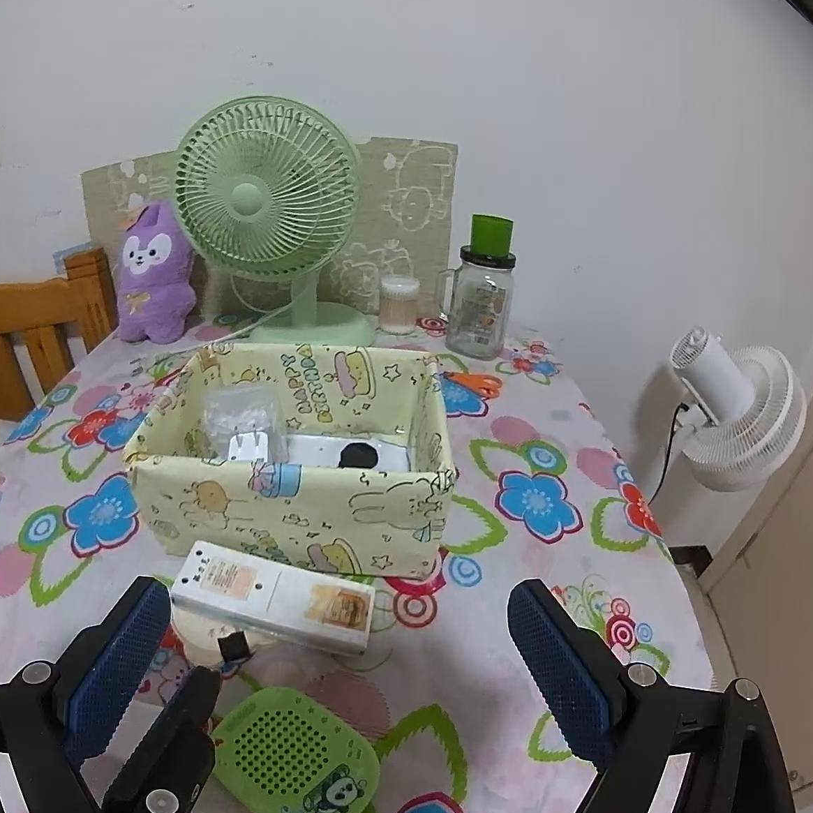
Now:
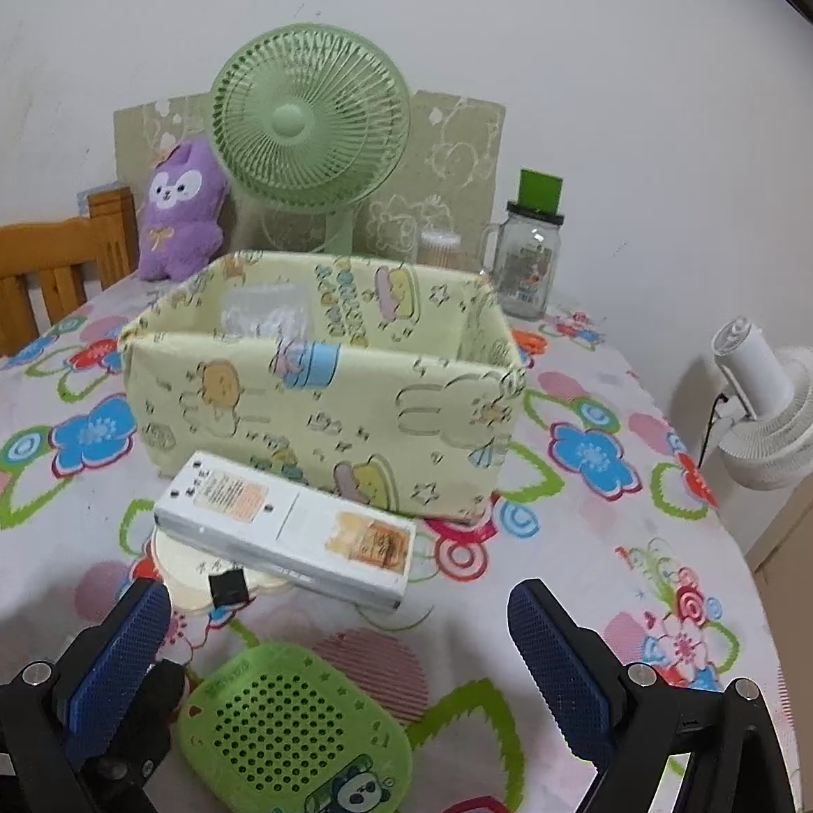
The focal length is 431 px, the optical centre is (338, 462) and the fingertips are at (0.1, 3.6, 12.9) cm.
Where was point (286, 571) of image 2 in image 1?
[276, 634]
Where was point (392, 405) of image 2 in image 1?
[346, 506]
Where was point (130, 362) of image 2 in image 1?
[135, 478]
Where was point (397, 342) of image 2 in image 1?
[358, 416]
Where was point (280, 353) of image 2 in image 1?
[256, 475]
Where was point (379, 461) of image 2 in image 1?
[342, 542]
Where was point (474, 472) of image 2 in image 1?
[418, 545]
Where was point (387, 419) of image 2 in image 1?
[344, 514]
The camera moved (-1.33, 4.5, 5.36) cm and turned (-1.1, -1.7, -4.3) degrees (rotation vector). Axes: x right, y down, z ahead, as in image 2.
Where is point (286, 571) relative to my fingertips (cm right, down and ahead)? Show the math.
In image 1: (276, 634)
Lens distortion: too large to triangulate
Depth by eye: about 18.6 cm
Right of the camera = (x - centre x) * depth / focal length = (286 - 338) * 18.6 / 431 = -2.2 cm
Down from the camera = (y - centre y) * depth / focal length = (571 - 462) * 18.6 / 431 = 4.7 cm
Offset = (right, down, depth) - fingertips = (-2.2, 4.7, 18.6) - (0.1, 3.6, 12.9) = (-2.3, 1.1, 5.7) cm
Would the fingertips close on that exact spot? no
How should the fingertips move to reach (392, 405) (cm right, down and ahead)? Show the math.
In image 1: (346, 506)
Lens distortion: small
With the camera's turn undone = (346, 506) rotated by (1.1, 1.7, 4.3) degrees = (356, 499)
Disparity in y = 499 - 405 = 94 px
Pixels from centre = 499 - 462 = 37 px
Depth = (focal length * move down - pixels from centre * move ahead) / disparity = (431 * 4.5 - 37 * 5.36) / 94 = (1939.5 - 198.32) / 94 = 1741.18 / 94 = 18.5 cm
Right of the camera = (x - centre x) * depth / focal length = (392 - 338) * 18.5 / 431 = 2.3 cm
Down from the camera = (y - centre y) * depth / focal length = (405 - 462) * 18.5 / 431 = -2.4 cm
Offset = (right, down, depth) - fingertips = (2.3, -2.4, 18.5) - (0.1, 3.6, 12.9) = (2.2, -6.0, 5.6) cm
Would the fingertips close on that exact spot? no
